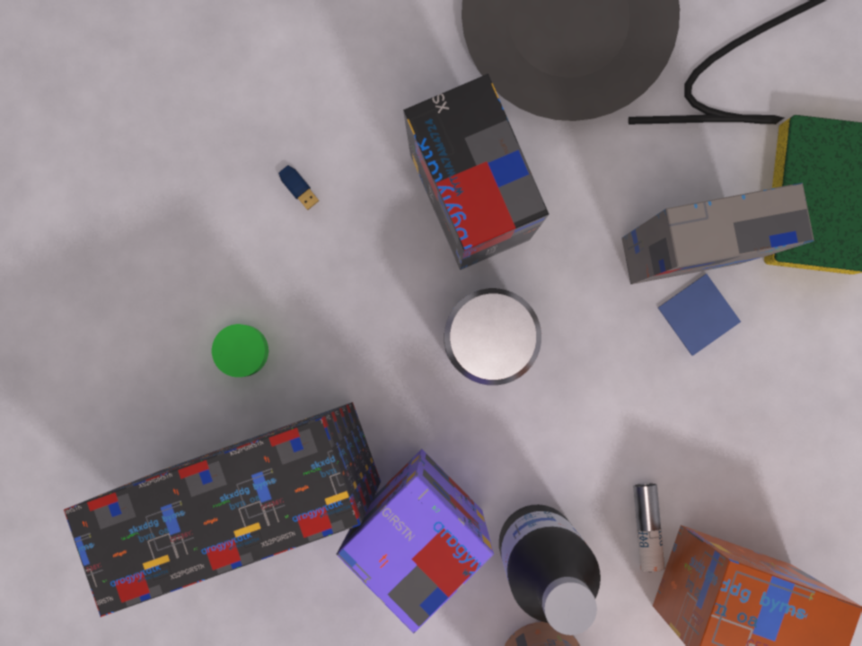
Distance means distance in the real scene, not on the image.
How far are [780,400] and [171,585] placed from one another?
48.8 cm

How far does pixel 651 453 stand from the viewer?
890 mm

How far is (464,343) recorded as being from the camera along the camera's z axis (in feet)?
2.532

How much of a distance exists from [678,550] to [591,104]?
34.7cm

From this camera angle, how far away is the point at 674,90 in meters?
0.898

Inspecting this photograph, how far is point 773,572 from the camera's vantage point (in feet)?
2.466

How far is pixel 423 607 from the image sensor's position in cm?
68.9

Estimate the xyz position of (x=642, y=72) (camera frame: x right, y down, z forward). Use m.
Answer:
(0.163, -0.194, 0.885)

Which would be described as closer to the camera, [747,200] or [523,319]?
[747,200]

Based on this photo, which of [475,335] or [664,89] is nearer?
[475,335]

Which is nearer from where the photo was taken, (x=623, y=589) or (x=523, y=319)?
(x=523, y=319)

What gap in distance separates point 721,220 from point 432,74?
289 mm

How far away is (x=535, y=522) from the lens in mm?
800

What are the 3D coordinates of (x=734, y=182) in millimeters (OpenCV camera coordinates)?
(237, -110, 895)

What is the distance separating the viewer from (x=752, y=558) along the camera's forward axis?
0.806 m

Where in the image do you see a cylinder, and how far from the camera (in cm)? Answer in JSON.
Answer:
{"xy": [240, 350], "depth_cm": 87.5}

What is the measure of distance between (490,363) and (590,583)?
15.7cm

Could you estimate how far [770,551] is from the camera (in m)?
0.887
